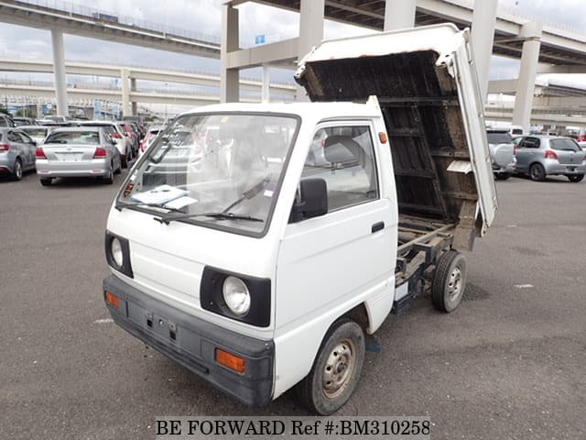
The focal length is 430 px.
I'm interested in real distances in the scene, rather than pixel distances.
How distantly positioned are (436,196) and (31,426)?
4331 millimetres

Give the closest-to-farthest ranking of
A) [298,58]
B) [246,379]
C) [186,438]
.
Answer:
[246,379] → [186,438] → [298,58]

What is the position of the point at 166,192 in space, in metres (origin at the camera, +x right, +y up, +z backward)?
(-0.90, 0.20, -3.06)

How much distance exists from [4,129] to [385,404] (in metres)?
14.2

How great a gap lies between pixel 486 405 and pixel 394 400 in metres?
0.68

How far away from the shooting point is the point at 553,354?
3.99 m

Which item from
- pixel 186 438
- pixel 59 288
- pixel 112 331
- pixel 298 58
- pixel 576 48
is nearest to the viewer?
pixel 186 438

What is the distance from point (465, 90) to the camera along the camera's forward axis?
153 inches

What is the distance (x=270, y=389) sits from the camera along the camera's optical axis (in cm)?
240

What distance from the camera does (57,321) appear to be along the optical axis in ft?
14.0

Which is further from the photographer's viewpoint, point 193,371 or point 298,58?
point 298,58

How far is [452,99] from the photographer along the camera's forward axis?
13.1 ft

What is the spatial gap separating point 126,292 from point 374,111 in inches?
88.1

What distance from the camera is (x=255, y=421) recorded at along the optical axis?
116 inches

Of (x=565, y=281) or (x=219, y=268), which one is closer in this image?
(x=219, y=268)

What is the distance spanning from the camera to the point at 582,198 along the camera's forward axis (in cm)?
1333

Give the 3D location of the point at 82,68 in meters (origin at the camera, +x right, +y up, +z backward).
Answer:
(-32.94, 23.76, -68.00)

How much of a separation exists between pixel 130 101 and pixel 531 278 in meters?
79.0

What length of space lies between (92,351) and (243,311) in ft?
6.87

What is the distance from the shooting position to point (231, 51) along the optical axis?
128ft

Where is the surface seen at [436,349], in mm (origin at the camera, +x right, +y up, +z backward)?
(1316, -1190, -3982)

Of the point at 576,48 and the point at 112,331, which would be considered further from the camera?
the point at 576,48

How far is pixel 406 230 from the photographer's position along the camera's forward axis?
4922 millimetres
